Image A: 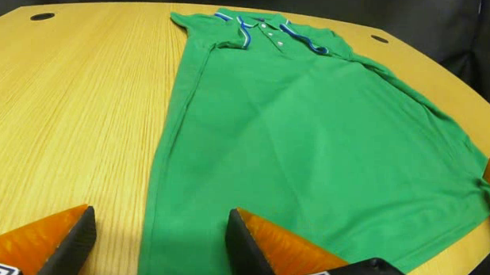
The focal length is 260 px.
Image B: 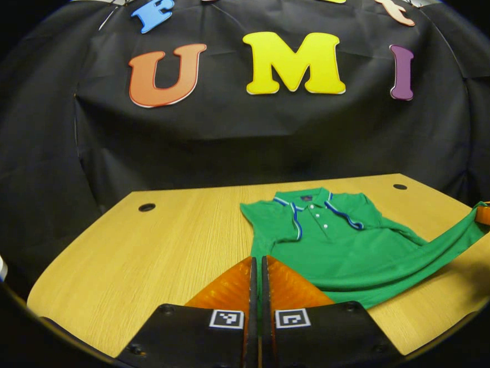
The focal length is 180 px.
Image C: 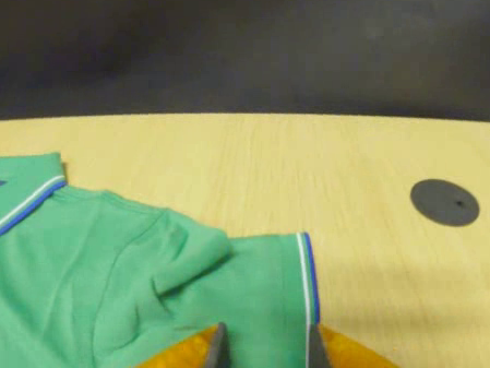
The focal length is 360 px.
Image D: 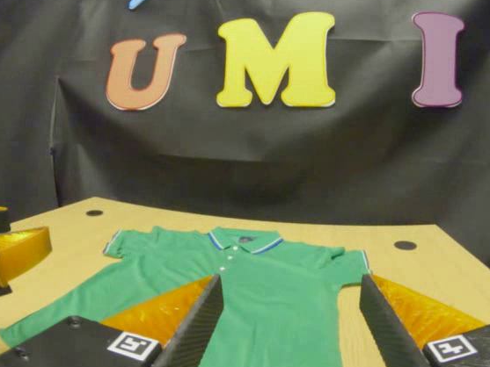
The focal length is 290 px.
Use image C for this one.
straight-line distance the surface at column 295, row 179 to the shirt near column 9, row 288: 21 centimetres
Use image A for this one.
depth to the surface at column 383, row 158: 22 centimetres
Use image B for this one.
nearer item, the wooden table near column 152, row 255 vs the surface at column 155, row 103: the wooden table near column 152, row 255
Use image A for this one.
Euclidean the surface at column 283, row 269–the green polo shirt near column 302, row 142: 14 centimetres
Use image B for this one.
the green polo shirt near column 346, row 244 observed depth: 26 centimetres
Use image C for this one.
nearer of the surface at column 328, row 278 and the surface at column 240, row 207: the surface at column 328, row 278
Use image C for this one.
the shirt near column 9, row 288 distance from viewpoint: 16 centimetres
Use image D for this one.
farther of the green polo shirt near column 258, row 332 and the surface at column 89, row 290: the surface at column 89, row 290
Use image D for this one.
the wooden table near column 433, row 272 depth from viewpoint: 43 centimetres
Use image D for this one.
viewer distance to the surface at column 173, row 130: 86 centimetres
